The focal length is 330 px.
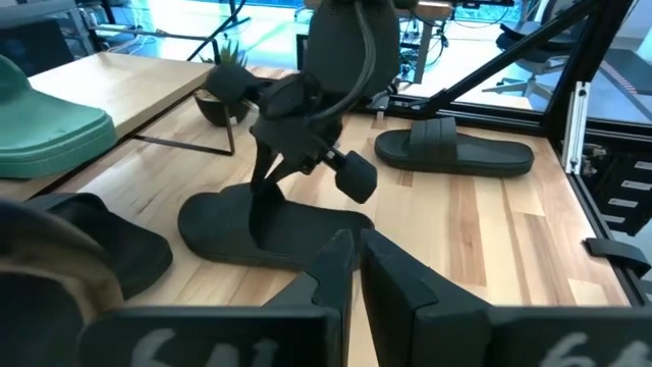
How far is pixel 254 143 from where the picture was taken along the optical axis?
579 mm

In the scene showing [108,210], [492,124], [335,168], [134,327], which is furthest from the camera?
[492,124]

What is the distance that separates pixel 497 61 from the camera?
1.834 feet

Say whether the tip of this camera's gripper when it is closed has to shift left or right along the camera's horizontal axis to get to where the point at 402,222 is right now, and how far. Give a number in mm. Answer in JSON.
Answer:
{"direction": "right", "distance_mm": 87}

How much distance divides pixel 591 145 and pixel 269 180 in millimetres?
609

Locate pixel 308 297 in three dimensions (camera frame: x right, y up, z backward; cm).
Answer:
(-0.4, -2.1, -6.2)

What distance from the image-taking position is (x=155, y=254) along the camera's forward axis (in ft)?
1.142

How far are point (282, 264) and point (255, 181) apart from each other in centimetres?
9.5

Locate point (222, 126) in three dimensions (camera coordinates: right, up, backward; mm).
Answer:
(-198, 112, -620)

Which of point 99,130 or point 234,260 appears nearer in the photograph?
point 99,130

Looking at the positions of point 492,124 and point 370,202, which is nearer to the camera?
point 370,202

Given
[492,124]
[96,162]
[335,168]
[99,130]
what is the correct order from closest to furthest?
[99,130], [335,168], [96,162], [492,124]

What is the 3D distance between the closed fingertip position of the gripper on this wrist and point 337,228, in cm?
29.6

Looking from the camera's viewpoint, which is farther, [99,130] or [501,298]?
[501,298]

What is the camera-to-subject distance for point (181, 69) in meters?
0.441

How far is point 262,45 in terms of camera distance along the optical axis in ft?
11.189

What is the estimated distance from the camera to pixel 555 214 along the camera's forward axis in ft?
1.468

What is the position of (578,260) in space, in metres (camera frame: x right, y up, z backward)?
(0.294, -0.087, -0.384)

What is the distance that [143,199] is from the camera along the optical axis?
457 mm

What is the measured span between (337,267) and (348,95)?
0.171 meters

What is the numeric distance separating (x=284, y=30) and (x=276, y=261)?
158.67 inches

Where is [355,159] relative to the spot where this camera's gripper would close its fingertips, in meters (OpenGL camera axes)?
(0.016, 0.045, -0.214)

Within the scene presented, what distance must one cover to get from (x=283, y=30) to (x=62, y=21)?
213.3 cm

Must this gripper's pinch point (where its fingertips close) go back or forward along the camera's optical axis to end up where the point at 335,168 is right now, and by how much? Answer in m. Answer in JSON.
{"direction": "forward", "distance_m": 0.211}

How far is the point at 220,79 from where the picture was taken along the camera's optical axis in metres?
0.302

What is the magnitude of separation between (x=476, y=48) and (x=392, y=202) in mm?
3384

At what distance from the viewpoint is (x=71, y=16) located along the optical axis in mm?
3070
